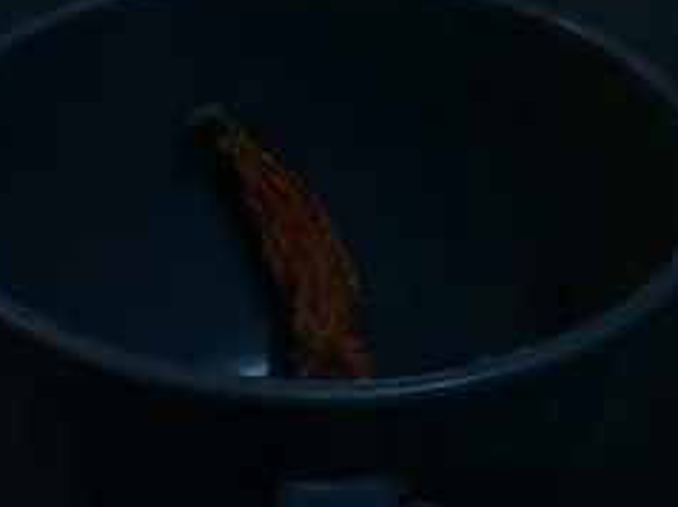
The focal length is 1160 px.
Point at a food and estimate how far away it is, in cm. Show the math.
Location: (306, 254)
Endpoints: (263, 251), (332, 223)
Size in pixels = √((332 − 263)² + (251 − 223)²) = 74 px
Real size ≈ 1.2 cm
Depth = focal length × real size ÷ size in pixels = 1160 × 1.2 ÷ 74 = 18.8 cm
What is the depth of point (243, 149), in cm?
18.2
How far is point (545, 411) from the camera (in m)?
0.114
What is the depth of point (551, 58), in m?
0.167
